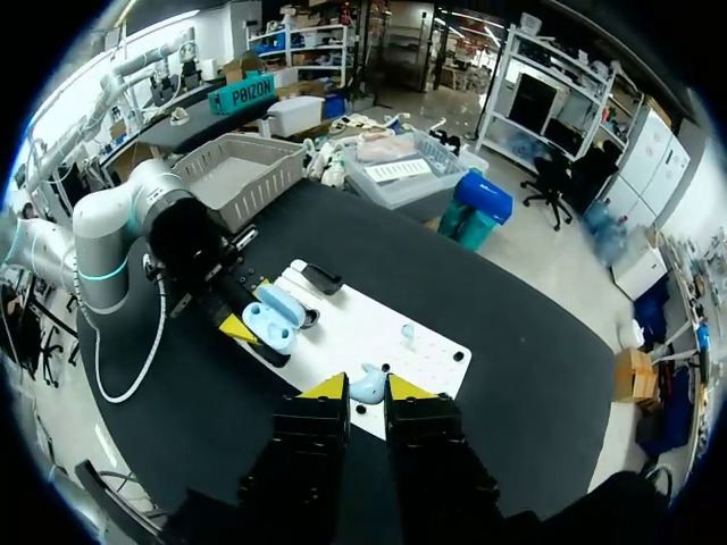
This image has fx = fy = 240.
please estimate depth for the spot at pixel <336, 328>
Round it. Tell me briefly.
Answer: About 31 centimeters from the camera.
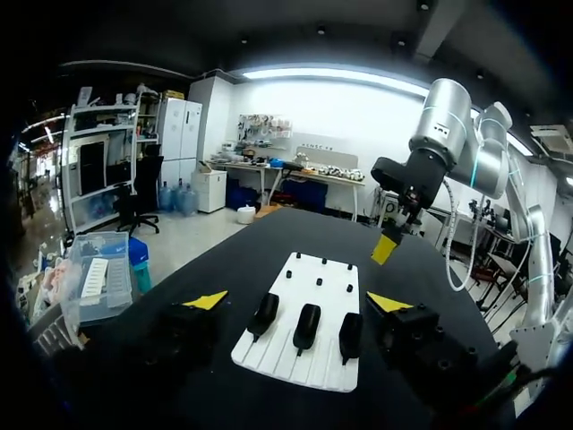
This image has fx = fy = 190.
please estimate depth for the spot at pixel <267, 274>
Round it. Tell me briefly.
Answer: About 37 centimeters from the camera.
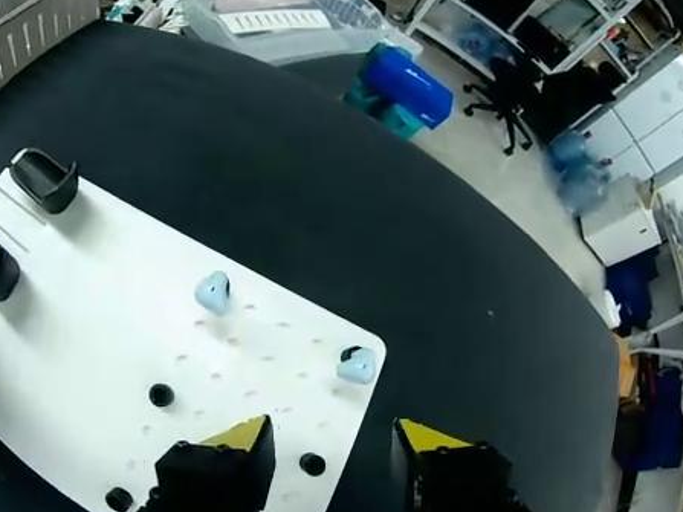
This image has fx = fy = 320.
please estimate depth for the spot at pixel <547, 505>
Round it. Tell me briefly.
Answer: About 18 centimeters from the camera.
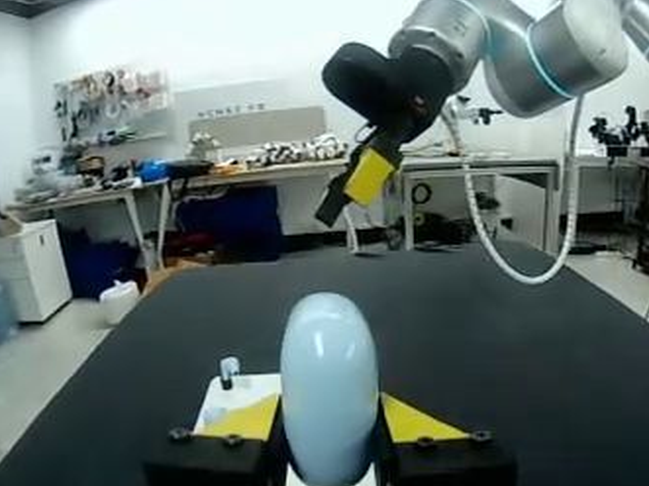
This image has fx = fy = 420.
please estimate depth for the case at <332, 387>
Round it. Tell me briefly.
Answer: About 9 centimeters from the camera.
